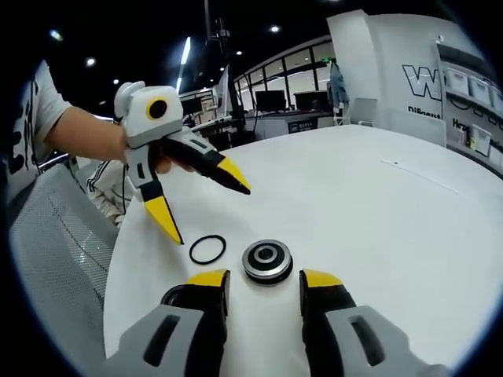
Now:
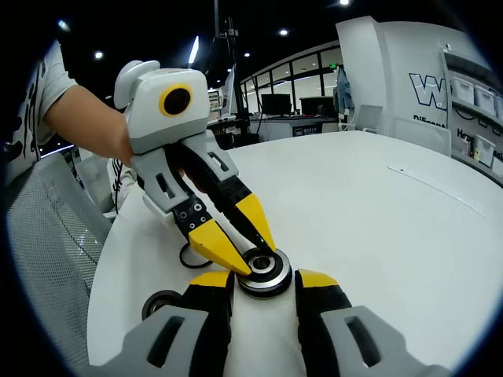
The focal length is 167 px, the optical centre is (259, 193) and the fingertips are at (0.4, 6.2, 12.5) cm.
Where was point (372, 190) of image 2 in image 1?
[366, 184]
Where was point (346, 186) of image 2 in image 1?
[341, 181]
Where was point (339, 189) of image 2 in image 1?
[334, 185]
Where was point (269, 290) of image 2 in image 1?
[272, 277]
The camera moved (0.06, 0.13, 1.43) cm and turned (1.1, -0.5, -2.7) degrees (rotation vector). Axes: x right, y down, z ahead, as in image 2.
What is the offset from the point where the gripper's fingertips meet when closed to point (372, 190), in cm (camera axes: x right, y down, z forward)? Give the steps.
In image 1: (366, 184)
Lens distortion: too large to triangulate
Estimated depth ~ 22.4 cm
Right of the camera ~ 18.1 cm
Down from the camera ~ -0.5 cm
From the fingertips = (right, down, depth) - fingertips = (18.1, -0.5, 22.4) - (0.4, 6.2, 12.5) = (17.7, -6.7, 9.9) cm
Between the fingers? no
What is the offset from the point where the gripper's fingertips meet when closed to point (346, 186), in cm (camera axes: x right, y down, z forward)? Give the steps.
In image 1: (341, 181)
Lens distortion: small
Without the rotation = (341, 181) rotated by (-1.1, 0.5, 2.7) degrees = (343, 188)
Disparity in x = 343 - 346 = -3 px, too small to triangulate
Estimated depth ~ 24.6 cm
Right of the camera ~ 14.3 cm
Down from the camera ~ -1.2 cm
From the fingertips = (right, down, depth) - fingertips = (14.3, -1.2, 24.6) - (0.4, 6.2, 12.5) = (13.9, -7.4, 12.1) cm
Between the fingers? no
